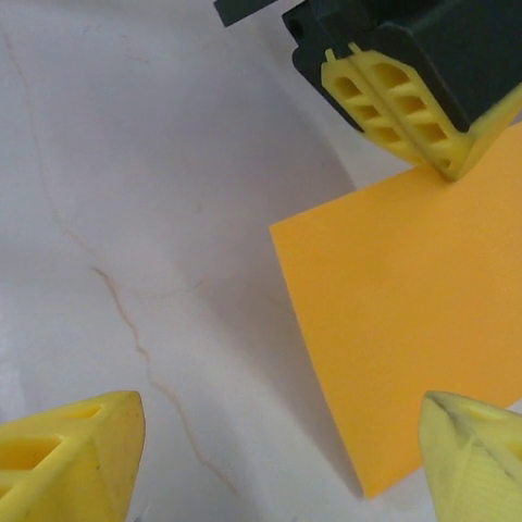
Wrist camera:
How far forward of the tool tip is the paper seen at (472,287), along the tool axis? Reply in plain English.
It's 6.8 cm.
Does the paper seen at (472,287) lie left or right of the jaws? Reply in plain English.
Pretty sure it's right.
